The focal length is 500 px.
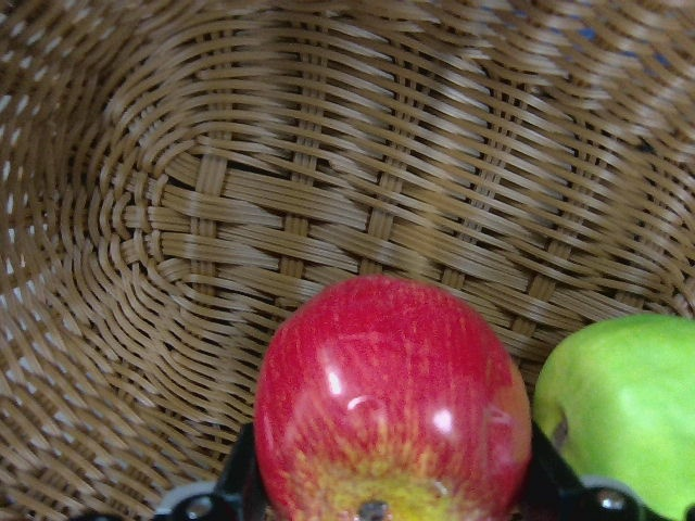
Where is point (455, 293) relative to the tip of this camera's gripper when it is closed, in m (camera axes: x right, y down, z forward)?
(0.028, -0.046, 0.032)

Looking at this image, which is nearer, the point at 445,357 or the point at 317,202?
the point at 445,357

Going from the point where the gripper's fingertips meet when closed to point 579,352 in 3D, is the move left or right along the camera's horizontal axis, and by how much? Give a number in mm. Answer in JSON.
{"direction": "right", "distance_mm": 60}

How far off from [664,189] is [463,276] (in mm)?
80

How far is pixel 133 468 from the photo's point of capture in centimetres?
18.5

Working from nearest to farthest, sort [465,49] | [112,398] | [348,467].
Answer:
[348,467] → [465,49] → [112,398]

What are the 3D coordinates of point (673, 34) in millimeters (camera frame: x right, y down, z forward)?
(91, -63, 141)

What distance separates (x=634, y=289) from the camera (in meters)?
0.191

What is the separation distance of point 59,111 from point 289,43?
0.080 metres

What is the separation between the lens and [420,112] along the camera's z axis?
0.579ft

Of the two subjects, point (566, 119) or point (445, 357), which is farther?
point (566, 119)

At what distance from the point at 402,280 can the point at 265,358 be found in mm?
46

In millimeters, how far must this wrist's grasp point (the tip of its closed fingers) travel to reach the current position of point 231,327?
75

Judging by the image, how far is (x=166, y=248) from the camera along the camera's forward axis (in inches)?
7.35

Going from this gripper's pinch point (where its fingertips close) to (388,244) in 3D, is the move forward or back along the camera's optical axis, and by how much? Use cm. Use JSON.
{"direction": "forward", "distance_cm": 2.7}

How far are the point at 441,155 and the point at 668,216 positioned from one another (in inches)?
3.44

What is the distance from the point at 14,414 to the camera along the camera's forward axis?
0.550ft

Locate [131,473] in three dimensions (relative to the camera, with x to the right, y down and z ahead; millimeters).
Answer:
(-82, 80, 184)

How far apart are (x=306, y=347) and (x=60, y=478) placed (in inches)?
4.33

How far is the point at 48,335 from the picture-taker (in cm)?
18.4

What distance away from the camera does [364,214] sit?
0.186 metres

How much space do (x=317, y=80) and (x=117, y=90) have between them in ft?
0.225

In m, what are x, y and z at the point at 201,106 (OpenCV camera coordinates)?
(-0.053, -0.052, 0.174)

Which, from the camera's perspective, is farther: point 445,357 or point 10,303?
point 10,303

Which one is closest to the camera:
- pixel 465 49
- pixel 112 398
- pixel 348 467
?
pixel 348 467

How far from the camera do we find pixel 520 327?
0.640 ft

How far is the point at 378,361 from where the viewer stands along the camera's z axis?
123 mm
